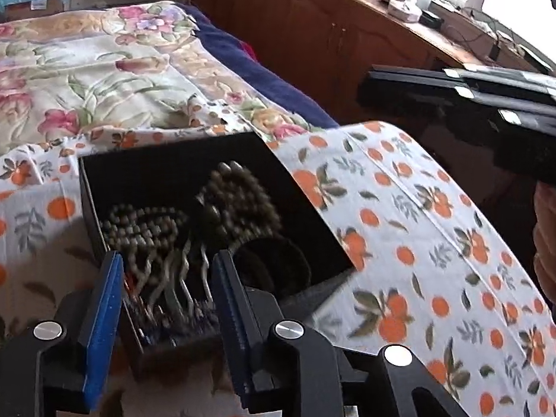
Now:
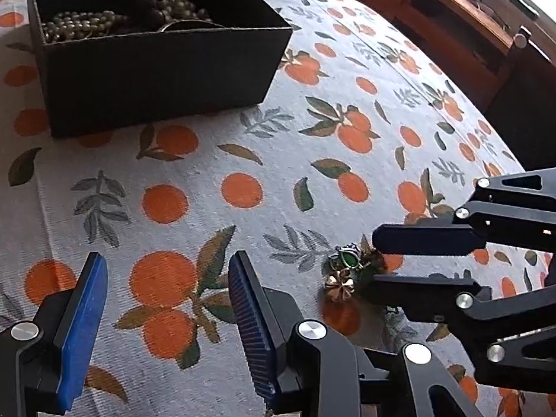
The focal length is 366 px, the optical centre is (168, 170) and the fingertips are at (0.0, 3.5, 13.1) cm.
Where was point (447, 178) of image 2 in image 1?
[467, 341]
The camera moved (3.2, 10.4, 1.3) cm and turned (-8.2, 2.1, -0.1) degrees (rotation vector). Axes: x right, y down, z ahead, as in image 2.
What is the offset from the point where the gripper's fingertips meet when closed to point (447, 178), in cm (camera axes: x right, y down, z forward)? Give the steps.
Same point in image 1: (467, 341)
Lens distortion: too large to triangulate
Depth by eye: about 21.1 cm
Right of the camera: about 20.4 cm
Down from the camera: about 0.6 cm
From the fingertips = (right, down, depth) - fingertips = (20.4, 0.6, 21.1) - (0.0, 3.5, 13.1) = (20.4, -2.9, 8.0) cm
Is that point where the fingertips would close? no
